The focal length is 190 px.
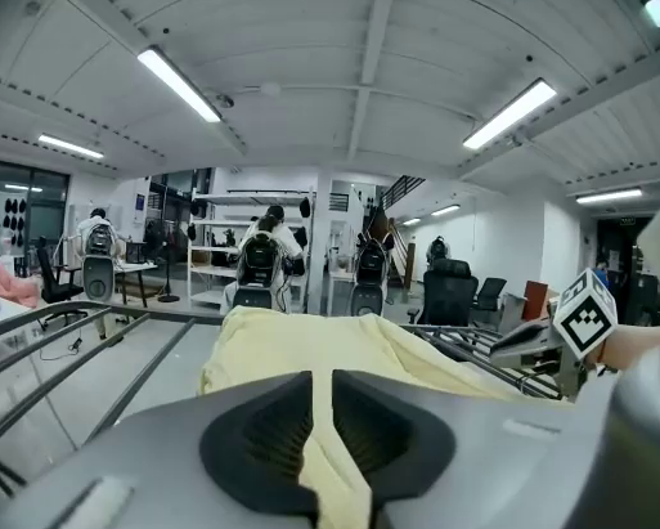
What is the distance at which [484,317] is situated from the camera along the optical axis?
3.266 meters

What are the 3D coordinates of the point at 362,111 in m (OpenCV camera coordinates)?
(0.376, -1.744, 1.897)

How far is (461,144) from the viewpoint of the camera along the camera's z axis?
238.1 cm

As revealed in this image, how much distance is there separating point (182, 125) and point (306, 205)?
238.9cm

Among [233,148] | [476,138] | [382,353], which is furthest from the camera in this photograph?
[233,148]

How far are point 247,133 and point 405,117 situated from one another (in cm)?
236.4

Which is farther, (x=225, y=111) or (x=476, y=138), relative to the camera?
(x=225, y=111)

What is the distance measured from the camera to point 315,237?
3.248m

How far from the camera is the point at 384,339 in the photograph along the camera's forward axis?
41.3 centimetres

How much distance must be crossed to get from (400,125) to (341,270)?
2327 mm

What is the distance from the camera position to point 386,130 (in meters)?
2.461

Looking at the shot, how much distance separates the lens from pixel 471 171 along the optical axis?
2.699 m

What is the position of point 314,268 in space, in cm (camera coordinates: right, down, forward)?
(-26.2, 6.4, 326.6)

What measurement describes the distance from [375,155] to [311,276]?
2.378m

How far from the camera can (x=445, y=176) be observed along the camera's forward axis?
123.52 inches

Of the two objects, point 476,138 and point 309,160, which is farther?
point 309,160

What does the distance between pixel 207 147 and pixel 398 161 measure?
348.6 centimetres

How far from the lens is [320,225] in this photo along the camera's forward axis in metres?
3.246

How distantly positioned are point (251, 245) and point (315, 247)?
1889mm

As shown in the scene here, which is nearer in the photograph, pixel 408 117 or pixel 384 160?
pixel 408 117

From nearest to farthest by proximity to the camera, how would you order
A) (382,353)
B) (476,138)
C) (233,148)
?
1. (382,353)
2. (476,138)
3. (233,148)

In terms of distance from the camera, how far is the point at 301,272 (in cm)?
273.6

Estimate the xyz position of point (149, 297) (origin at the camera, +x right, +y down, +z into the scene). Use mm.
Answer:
(-3448, 600, 2845)
